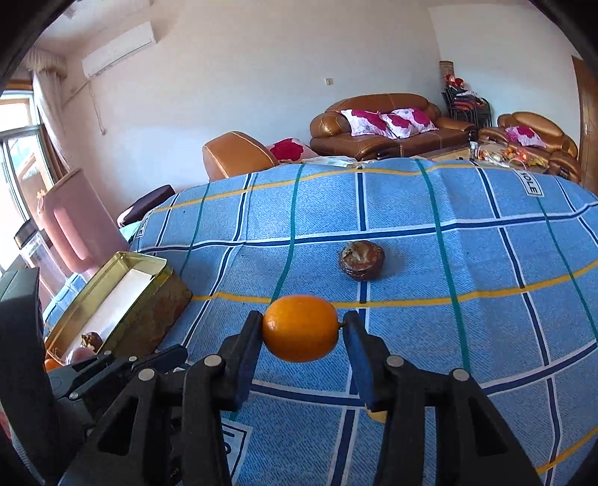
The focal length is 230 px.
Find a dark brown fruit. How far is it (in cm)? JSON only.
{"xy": [362, 258], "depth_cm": 19.5}
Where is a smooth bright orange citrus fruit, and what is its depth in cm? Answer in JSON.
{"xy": [299, 326], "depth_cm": 10.1}
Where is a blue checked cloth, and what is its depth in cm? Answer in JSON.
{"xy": [486, 286], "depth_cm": 15.1}
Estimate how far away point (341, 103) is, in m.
2.164
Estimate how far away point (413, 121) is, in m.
2.042
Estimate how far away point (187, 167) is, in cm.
204.6
